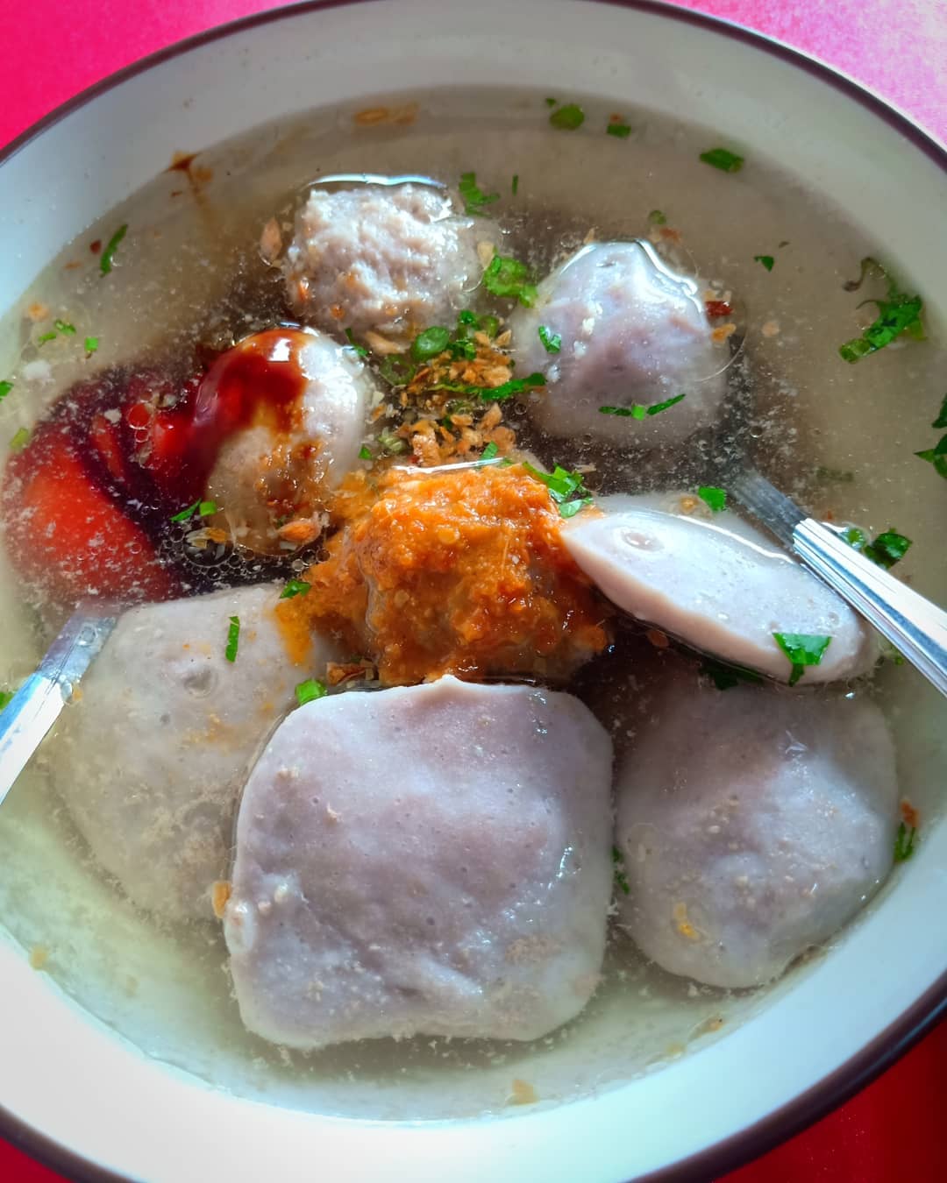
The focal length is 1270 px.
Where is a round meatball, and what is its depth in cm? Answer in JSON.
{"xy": [175, 740], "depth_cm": 19.7}
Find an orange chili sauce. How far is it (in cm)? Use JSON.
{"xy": [447, 578], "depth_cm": 18.9}
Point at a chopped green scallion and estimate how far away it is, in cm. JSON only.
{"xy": [641, 409], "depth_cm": 20.9}
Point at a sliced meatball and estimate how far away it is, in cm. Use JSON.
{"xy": [423, 865], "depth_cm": 18.1}
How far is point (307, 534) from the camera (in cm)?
21.3
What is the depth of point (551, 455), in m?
0.215
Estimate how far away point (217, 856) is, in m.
0.198
